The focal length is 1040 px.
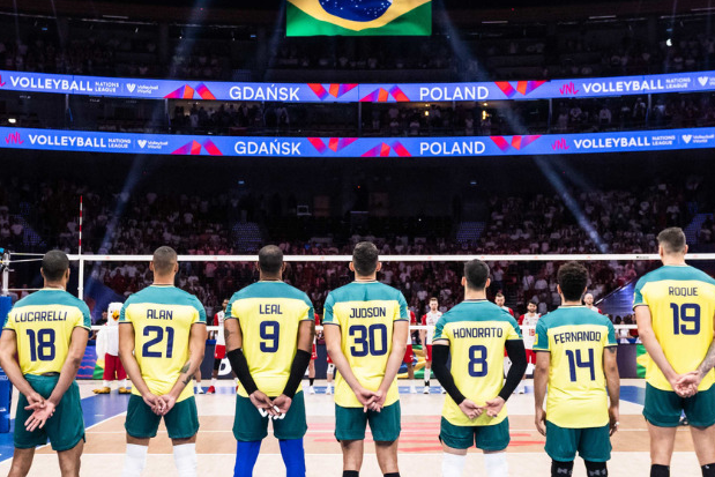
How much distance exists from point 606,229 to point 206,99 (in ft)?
50.4

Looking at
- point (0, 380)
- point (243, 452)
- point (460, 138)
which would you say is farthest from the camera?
point (460, 138)

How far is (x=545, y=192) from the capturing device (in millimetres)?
40727

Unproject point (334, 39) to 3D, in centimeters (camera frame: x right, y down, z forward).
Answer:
(-96, -804, 4267)

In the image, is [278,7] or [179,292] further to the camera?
[278,7]

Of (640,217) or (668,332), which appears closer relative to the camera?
(668,332)

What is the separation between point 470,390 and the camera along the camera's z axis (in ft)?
22.7

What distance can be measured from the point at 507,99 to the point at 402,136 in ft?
13.3

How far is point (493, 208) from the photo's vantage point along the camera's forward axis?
40.1 m

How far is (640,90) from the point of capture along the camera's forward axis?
121 ft

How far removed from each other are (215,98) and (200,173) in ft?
14.6

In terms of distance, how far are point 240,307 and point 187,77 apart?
33.3 meters

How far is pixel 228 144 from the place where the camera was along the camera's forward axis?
3709 centimetres

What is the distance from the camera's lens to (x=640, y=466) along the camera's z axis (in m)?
11.2

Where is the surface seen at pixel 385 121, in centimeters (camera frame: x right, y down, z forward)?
(107, -456, 4122)

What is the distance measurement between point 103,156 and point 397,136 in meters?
11.3

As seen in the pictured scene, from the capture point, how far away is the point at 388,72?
40.4 metres

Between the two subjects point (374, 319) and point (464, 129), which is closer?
point (374, 319)

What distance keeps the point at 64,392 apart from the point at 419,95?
32.7m

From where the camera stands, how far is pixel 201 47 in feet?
137

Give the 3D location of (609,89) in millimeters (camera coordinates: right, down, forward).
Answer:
(8804, -5202, 37217)

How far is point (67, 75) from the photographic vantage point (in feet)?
119

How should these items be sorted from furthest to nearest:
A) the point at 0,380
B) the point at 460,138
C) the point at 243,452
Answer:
the point at 460,138 → the point at 0,380 → the point at 243,452
